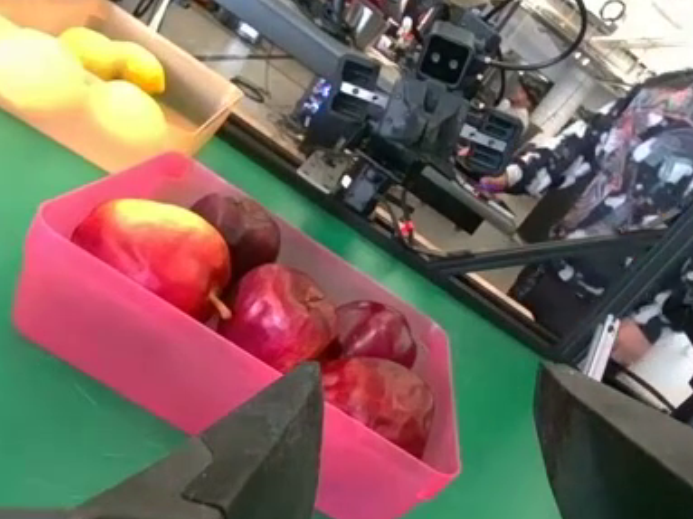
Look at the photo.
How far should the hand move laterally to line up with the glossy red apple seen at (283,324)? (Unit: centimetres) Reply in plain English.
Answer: Taken left-right from the claw, the glossy red apple seen at (283,324) is located 6.5 centimetres left.
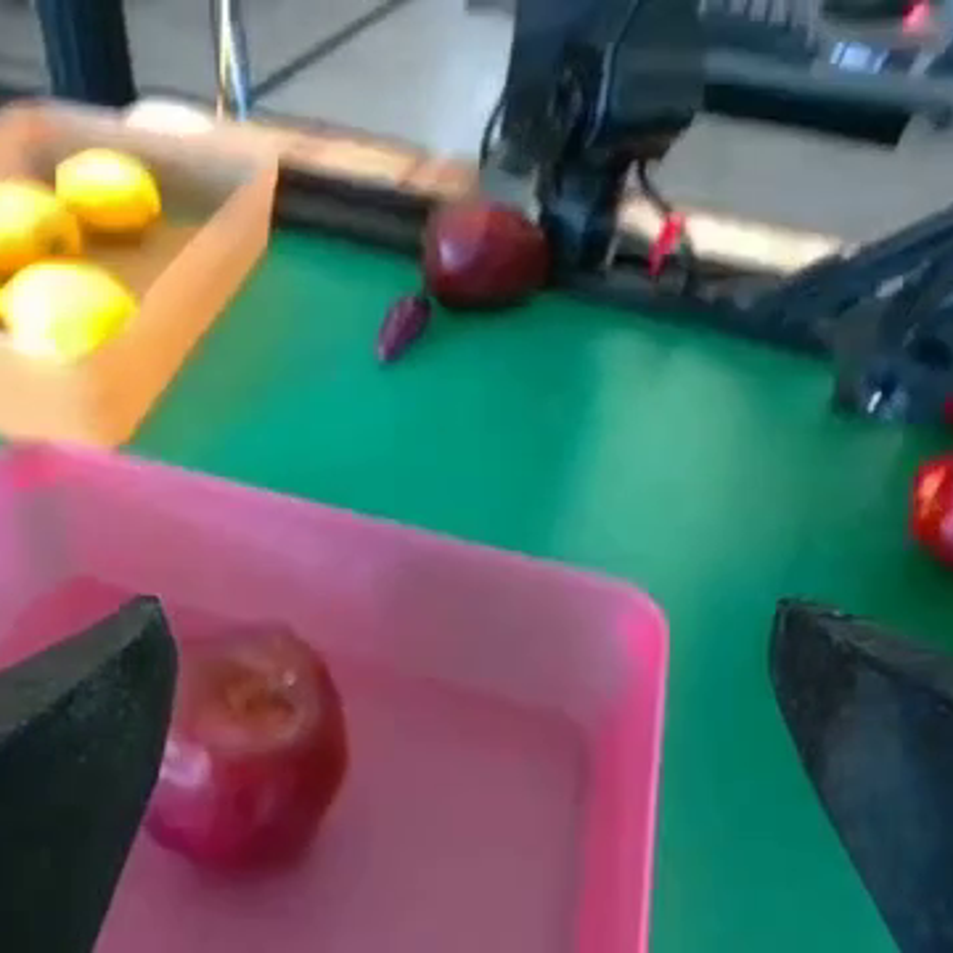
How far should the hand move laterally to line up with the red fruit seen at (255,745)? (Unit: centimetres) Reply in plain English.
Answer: Taken left-right from the claw, the red fruit seen at (255,745) is located 5.0 centimetres left.
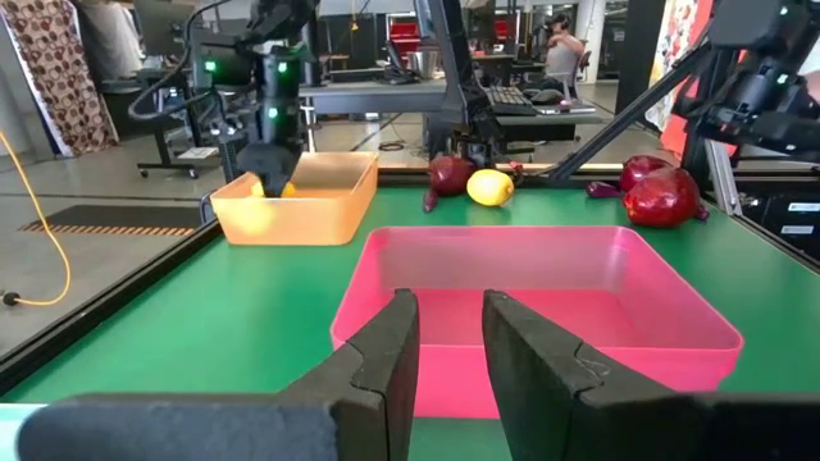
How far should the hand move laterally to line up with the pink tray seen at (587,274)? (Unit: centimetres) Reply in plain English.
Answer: Taken left-right from the claw, the pink tray seen at (587,274) is located 16.5 centimetres right.
